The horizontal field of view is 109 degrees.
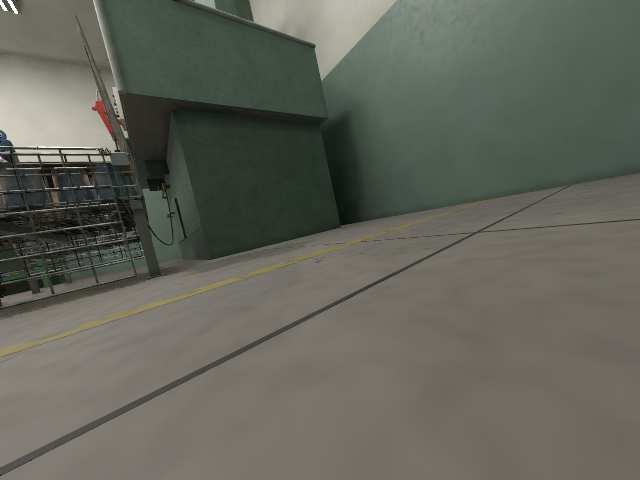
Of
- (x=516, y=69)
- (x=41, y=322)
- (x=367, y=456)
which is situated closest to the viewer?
(x=367, y=456)

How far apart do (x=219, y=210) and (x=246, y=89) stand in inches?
24.66

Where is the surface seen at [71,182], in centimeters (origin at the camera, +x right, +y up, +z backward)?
(-72.4, 16.8, -66.8)

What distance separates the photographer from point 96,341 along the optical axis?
0.210 meters

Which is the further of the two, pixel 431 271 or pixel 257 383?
pixel 431 271

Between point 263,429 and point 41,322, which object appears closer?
point 263,429

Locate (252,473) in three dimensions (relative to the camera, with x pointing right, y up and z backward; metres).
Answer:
(-0.018, -0.064, -0.063)

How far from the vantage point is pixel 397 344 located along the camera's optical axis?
10.7 centimetres

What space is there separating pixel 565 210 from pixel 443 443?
18.76 inches

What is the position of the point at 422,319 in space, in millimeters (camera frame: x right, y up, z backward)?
(56, -43, -124)

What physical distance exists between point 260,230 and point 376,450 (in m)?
1.219

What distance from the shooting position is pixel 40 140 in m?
2.933

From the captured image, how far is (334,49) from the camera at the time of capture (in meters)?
1.645

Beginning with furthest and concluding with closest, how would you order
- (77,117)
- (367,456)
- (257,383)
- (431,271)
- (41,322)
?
(77,117)
(41,322)
(431,271)
(257,383)
(367,456)

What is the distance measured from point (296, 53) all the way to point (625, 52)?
136.7cm

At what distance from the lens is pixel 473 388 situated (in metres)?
0.074

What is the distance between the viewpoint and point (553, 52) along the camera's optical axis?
852 mm

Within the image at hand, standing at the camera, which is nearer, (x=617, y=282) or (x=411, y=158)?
(x=617, y=282)

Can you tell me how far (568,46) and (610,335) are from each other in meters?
1.302

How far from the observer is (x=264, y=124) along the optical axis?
1.282 meters

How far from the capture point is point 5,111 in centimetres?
278.3

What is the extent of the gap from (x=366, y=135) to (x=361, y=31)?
0.614 metres

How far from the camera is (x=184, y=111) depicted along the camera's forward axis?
1054 millimetres
